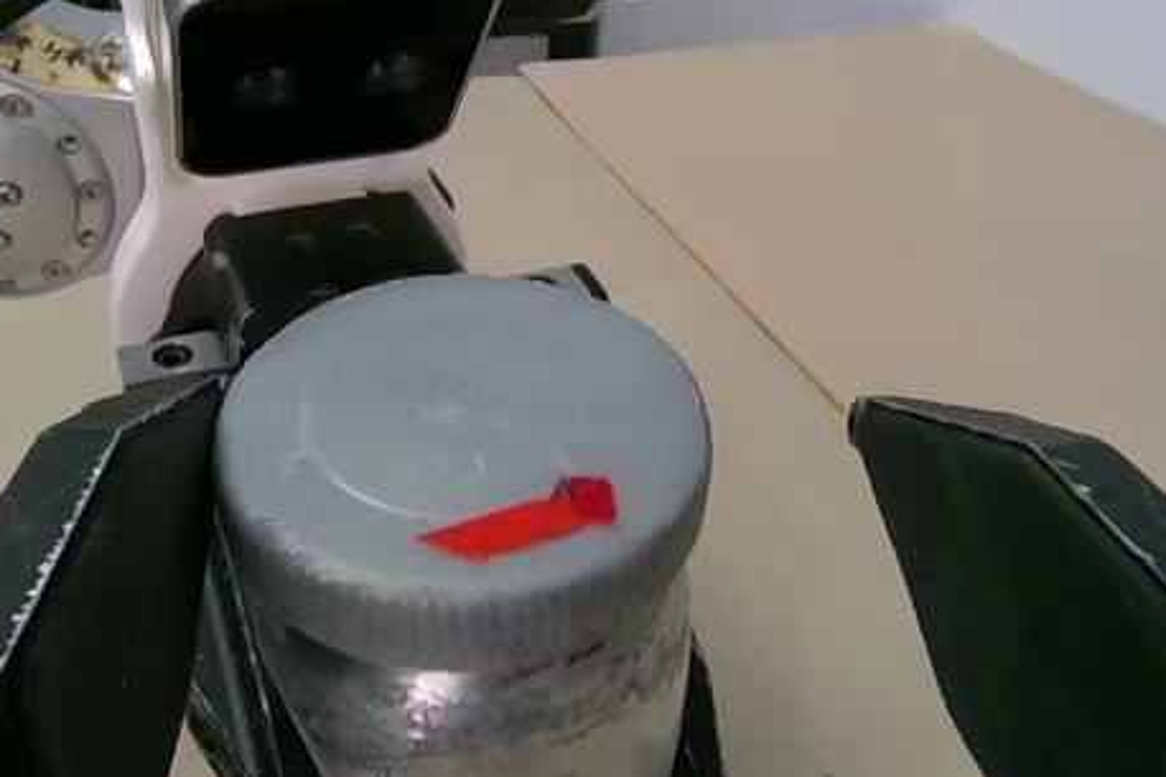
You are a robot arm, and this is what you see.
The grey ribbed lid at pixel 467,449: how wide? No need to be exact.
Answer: I'd estimate 0.04 metres.
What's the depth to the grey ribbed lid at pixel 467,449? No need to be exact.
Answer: The depth is 0.09 metres.
